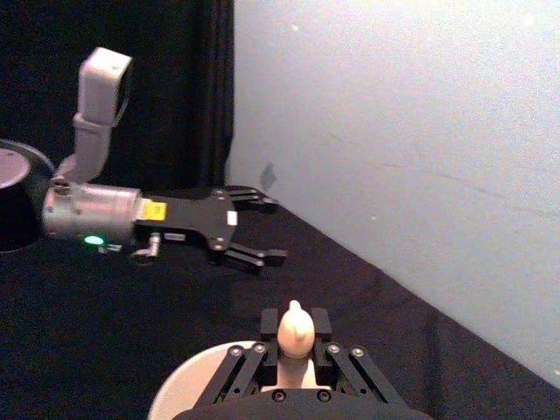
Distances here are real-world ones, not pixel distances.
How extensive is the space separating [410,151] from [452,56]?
0.13m

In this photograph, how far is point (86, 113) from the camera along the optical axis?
243 mm

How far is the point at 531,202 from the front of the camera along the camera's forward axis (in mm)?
374

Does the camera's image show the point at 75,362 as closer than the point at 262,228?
Yes

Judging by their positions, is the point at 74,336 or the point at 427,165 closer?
the point at 74,336

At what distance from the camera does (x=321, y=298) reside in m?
0.47

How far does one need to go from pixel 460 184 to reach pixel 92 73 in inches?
16.48

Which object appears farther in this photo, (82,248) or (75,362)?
(82,248)

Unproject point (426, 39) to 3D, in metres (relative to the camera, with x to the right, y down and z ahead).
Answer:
(0.197, -0.226, 0.453)

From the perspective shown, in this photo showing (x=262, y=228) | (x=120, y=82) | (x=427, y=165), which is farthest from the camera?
(x=262, y=228)

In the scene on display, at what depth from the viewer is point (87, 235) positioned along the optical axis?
1.041 feet

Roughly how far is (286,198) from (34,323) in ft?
1.70

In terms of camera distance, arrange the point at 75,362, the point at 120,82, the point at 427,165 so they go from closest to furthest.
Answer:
1. the point at 120,82
2. the point at 75,362
3. the point at 427,165

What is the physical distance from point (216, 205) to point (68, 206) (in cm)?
13.6

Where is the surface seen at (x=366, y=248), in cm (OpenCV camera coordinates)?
(15.1, 6.6, 58.9)

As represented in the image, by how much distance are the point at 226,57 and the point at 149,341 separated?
0.75 m

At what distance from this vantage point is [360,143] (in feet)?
1.88

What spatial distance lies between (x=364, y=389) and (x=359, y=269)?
0.45 m

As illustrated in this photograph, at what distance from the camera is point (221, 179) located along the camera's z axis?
3.340 feet

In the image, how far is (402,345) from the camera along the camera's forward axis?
1.315ft

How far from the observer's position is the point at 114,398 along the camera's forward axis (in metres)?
0.30

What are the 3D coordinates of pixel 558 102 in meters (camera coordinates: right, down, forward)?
(0.282, -0.108, 0.344)

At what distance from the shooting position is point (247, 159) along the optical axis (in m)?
0.92
